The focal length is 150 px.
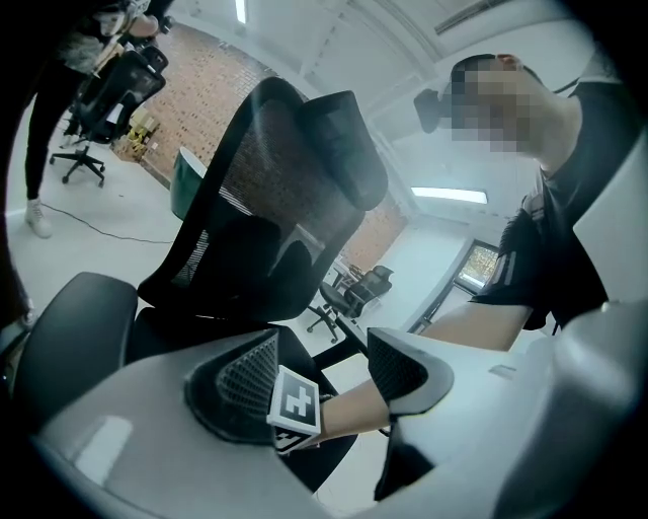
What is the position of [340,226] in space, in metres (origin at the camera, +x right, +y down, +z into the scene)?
(0.054, -0.108, 0.518)

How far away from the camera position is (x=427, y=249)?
2610 millimetres

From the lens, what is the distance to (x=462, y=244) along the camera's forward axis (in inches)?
83.32

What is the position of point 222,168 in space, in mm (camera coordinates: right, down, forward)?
(-193, -168, 232)

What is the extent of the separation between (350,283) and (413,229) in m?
1.85

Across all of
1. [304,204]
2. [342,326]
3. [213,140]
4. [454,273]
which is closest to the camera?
[304,204]

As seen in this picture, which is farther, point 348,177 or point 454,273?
point 454,273

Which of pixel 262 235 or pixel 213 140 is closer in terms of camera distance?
pixel 262 235

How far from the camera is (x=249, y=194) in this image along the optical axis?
290mm

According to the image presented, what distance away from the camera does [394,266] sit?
3004mm

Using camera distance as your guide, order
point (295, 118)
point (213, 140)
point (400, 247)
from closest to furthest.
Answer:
point (295, 118)
point (213, 140)
point (400, 247)

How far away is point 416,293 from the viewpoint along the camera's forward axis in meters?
2.35

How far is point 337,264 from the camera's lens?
2494mm

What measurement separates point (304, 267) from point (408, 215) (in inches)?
138.96

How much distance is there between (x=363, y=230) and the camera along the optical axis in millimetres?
3055

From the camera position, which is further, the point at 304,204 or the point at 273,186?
the point at 304,204

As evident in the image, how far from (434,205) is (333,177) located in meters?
3.25

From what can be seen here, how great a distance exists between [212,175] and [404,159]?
297.9cm

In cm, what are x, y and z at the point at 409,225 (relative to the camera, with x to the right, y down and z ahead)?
(196.6, -75.6, 326.1)

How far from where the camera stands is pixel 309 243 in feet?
1.51

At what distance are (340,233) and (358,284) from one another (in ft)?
5.89

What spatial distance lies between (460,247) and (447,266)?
41.5cm

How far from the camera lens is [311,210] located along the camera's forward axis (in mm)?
413
